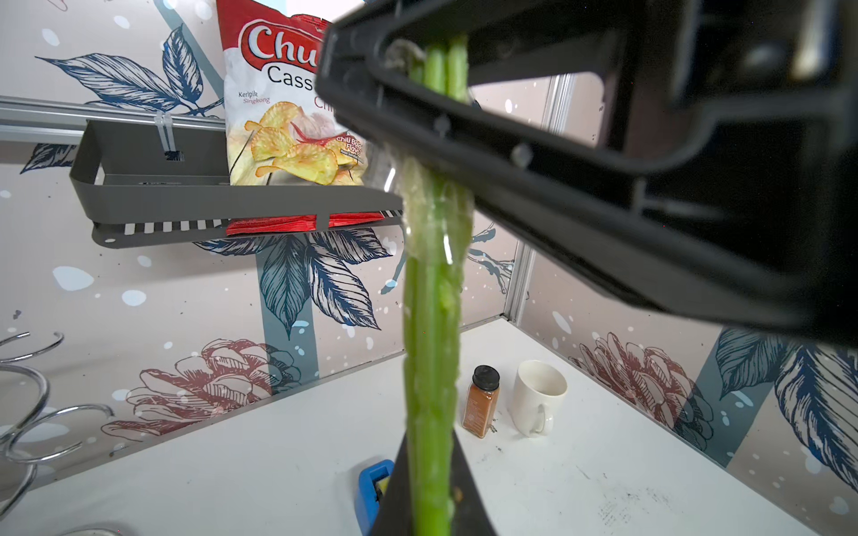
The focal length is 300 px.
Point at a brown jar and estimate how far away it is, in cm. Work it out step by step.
Position in the image: (484, 391)
Edges: (474, 434), (490, 367)
Span in the image = √((490 − 474)² + (434 − 367)²) = 69 px
Actual span ≈ 11.4 cm
Distance = focal length × actual span ÷ span in the image = 300 × 11.4 ÷ 69 = 49.6 cm
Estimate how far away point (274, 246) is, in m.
0.503
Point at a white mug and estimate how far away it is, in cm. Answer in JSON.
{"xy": [532, 397], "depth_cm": 48.3}
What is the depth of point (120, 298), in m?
0.408
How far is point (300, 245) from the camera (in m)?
0.527
